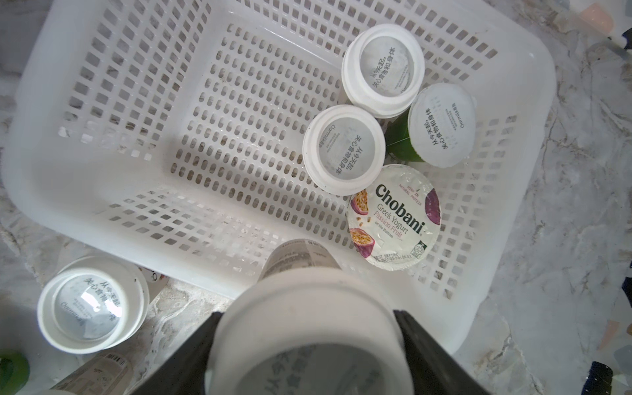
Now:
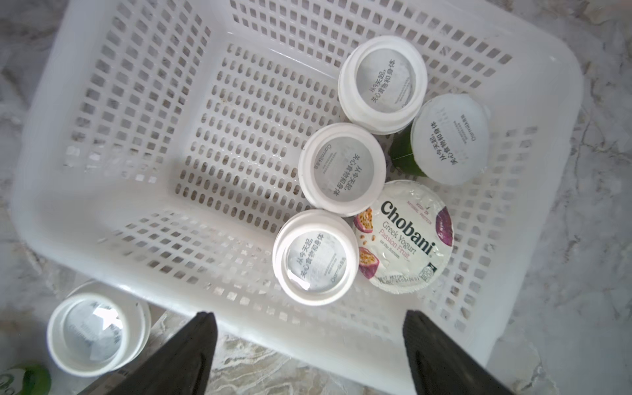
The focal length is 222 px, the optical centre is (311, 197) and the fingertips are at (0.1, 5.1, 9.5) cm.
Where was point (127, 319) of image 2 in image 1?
[126, 294]
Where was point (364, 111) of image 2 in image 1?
[367, 94]
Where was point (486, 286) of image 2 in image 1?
[471, 258]
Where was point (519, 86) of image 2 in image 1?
[503, 79]
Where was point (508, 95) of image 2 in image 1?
[492, 88]
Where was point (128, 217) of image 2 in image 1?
[125, 192]
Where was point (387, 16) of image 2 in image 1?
[389, 5]
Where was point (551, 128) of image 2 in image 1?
[528, 118]
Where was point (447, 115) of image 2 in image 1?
[440, 103]
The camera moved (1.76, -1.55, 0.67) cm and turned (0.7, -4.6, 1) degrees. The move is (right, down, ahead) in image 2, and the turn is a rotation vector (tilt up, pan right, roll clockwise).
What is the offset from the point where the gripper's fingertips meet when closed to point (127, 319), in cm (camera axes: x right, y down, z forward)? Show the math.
Same point in image 1: (126, 294)
Lens distortion: small
Corrected for the turn = (126, 294) rotated by (-0.7, 4.6, -1) degrees = (155, 294)
Shift in x = 155 - 127 = 28 px
Pixels from centre = 155 - 311 = -156 px
Depth = (focal length × move right - pixels from centre × move ahead) / shift = (222 × 1.76 - (-156) × 0.67) / 28 = (390.72 - (-104.52)) / 28 = 495.24 / 28 = 17.7 cm
Right of the camera ≈ -14.7 cm
Down from the camera ≈ 9.1 cm
Offset = (right, down, depth) - fingertips = (-14.7, 9.1, 17.7) - (0.1, 5.1, 9.5) = (-14.8, 4.0, 8.2) cm
Is that point where the fingertips would close? no
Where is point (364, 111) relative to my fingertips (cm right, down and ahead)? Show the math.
Same point in image 1: (367, 94)
Lens distortion: small
Corrected for the turn = (367, 94) rotated by (-0.7, 4.6, -1) degrees = (384, 94)
Shift in x = 384 - 364 = 20 px
Pixels from centre = 384 - 311 = 73 px
Depth = (focal length × move right - pixels from centre × move ahead) / shift = (222 × 1.76 - 73 × 0.67) / 20 = (390.72 - 48.91) / 20 = 341.81 / 20 = 17.1 cm
Right of the camera ≈ 4.1 cm
Down from the camera ≈ -6.2 cm
Offset = (right, down, depth) - fingertips = (4.1, -6.2, 17.1) - (0.1, 5.1, 9.5) = (4.0, -11.3, 7.6) cm
Is that point where the fingertips would close? no
